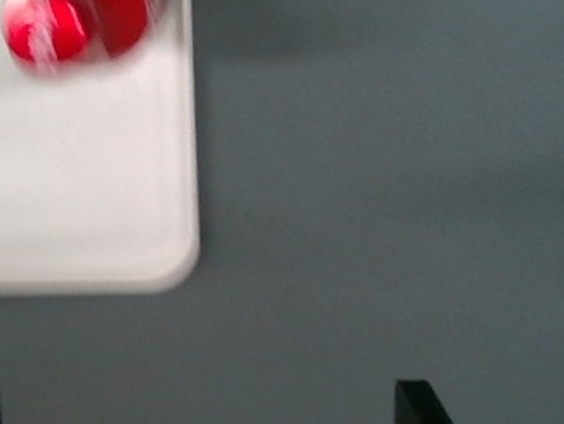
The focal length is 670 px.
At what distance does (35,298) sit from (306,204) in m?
0.188

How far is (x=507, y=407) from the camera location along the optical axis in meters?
0.503

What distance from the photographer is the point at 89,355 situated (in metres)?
0.454

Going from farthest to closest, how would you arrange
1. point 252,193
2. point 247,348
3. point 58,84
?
point 247,348, point 252,193, point 58,84

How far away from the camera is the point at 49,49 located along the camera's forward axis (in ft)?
0.779

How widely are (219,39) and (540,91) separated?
199 millimetres

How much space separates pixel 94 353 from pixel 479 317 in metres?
0.263

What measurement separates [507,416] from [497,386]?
0.028 m

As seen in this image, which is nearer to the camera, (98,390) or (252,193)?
(252,193)

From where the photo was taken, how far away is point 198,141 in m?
0.405

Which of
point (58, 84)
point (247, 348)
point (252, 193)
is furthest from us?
point (247, 348)

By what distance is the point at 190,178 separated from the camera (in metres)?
0.409

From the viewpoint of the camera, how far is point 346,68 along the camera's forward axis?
0.398m

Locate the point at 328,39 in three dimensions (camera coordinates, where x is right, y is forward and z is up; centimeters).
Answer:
(2.7, 39.0, 10.2)

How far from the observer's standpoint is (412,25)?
0.392 metres

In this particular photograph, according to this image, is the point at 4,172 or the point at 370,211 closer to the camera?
the point at 4,172

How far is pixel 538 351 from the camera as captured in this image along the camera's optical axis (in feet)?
1.602

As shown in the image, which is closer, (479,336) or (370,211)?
(370,211)

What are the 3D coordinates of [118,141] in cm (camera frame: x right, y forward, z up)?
(-9.9, 39.8, 4.3)

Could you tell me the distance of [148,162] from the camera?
15.91 inches

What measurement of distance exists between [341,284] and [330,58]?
15.0 cm

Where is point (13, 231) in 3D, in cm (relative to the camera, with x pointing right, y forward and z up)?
(-17.0, 41.3, -1.3)

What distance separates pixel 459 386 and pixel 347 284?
118mm
